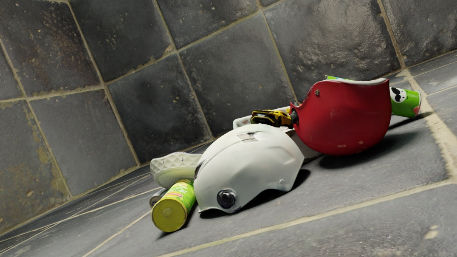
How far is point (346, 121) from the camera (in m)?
0.77
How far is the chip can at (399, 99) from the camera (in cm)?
96.1
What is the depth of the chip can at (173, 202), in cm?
89.4
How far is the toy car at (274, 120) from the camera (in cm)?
91.9
